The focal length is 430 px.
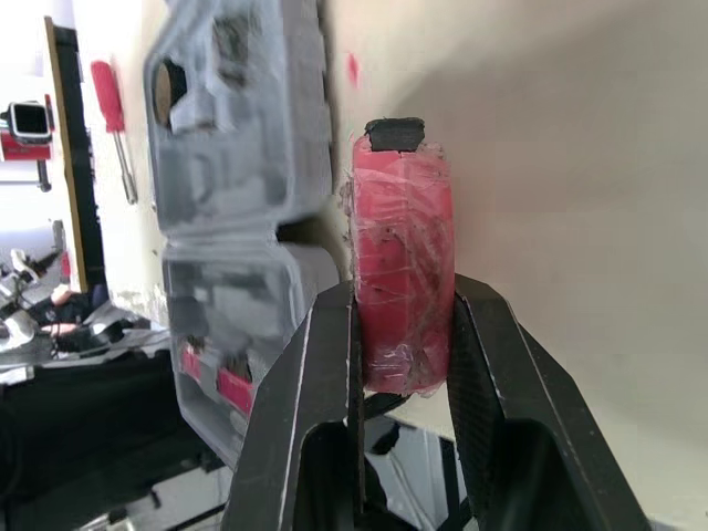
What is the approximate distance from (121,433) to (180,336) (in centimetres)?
73.1

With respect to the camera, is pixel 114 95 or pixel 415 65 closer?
pixel 415 65

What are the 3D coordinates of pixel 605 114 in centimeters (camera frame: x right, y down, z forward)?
(5.0, -3.0, 8.6)

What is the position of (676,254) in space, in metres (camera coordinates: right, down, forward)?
(0.060, -0.002, 0.080)

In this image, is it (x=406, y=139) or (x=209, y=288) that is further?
(x=209, y=288)

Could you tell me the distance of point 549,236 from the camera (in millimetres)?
95

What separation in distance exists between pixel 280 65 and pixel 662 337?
0.129 m

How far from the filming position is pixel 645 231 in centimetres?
8.3

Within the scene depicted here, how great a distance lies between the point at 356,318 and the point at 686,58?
0.073m

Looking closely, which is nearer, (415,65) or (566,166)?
(566,166)

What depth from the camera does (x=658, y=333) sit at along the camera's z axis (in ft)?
0.273

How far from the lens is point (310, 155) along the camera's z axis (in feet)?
0.484

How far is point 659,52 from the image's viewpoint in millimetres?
78

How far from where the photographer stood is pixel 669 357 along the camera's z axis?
0.082 m

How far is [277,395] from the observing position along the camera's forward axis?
63 millimetres

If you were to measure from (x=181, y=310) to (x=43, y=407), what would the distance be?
2.480 ft

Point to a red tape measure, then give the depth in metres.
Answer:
(403,267), 0.074 metres

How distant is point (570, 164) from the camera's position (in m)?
0.091
